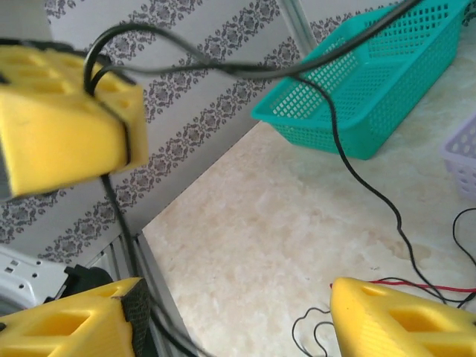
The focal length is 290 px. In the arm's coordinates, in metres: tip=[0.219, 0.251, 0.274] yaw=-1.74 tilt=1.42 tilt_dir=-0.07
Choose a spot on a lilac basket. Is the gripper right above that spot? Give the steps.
Lilac basket: pixel (460, 139)
Going straight down, the gripper lands: below the image
Gap right in the image ~ 0.175 m
Gap up in the image ~ 0.231 m
Image right, in the arm's axes = (cos(yaw), sin(yaw)) = (cos(-1.74), sin(-1.74)) = (-0.168, -0.986)
Image up, in the arm's axes = (-sin(yaw), cos(yaw)) = (0.986, -0.168)
Move = gap right * image right + gap up * image up = 0.175 * (-0.168, -0.986) + 0.231 * (0.986, -0.168) = (0.198, -0.211) m
Target = tip + move = (0.219, 0.251) + (0.198, -0.211) = (0.417, 0.040) m
Distance to move = sqrt(0.198**2 + (-0.211)**2) = 0.289 m
Lined up (within 0.02 m)? 0.289 >= 0.02, so no
